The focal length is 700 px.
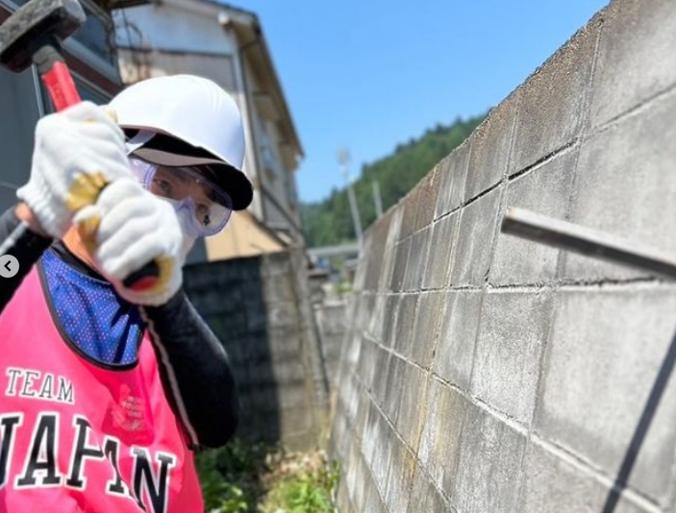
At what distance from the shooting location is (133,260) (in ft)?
3.92

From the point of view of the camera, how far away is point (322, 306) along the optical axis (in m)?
8.34

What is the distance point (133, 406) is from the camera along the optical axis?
1764 millimetres

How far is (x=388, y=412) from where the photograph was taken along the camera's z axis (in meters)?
3.11

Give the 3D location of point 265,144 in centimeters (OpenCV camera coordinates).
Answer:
(-183, -285, 1792)

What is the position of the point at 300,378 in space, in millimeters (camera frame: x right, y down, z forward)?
(-420, 1366, 7920)

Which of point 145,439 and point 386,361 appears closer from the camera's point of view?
point 145,439

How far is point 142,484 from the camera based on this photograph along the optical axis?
5.73 ft

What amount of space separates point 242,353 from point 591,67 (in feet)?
22.7

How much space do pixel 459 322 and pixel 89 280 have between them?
1081mm

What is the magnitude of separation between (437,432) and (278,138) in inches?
840

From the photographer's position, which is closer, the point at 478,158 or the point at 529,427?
the point at 529,427

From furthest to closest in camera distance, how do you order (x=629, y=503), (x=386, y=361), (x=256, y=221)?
(x=256, y=221), (x=386, y=361), (x=629, y=503)

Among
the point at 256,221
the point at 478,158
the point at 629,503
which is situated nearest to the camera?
the point at 629,503

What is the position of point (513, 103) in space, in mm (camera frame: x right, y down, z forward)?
(495, -433, 1978)

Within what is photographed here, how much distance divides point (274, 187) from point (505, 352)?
1750 centimetres

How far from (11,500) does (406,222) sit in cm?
265

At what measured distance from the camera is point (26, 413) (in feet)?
5.24

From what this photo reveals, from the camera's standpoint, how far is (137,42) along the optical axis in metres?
12.7

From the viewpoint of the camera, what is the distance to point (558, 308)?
141cm

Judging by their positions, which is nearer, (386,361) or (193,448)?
(193,448)

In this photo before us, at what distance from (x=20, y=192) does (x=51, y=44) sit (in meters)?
0.37

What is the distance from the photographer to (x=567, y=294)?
1371mm
